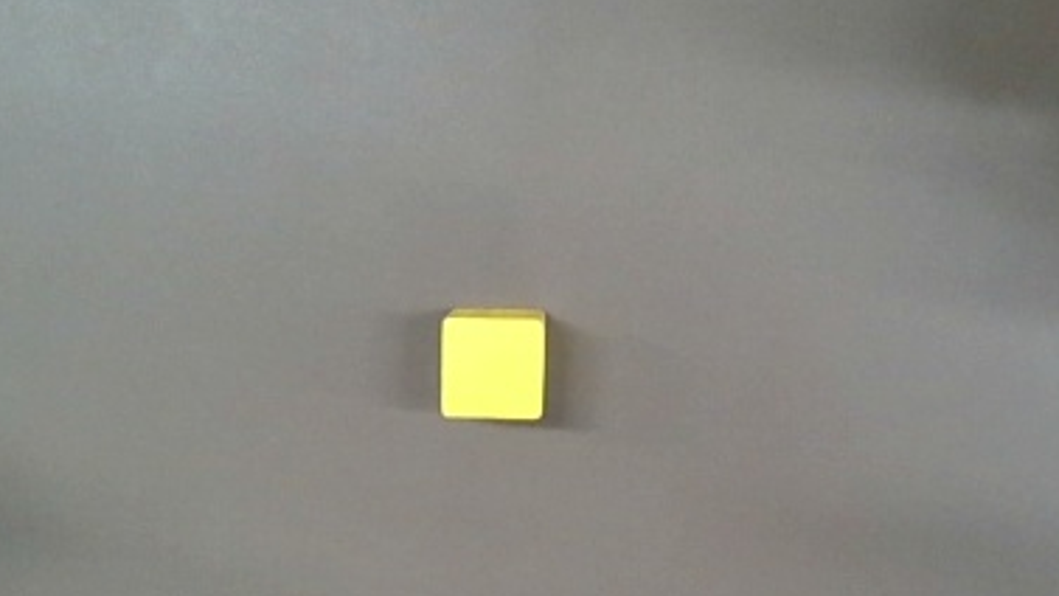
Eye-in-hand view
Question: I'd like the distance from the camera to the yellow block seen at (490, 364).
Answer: 52.9 centimetres.

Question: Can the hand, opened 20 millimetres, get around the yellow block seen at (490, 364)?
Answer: No.

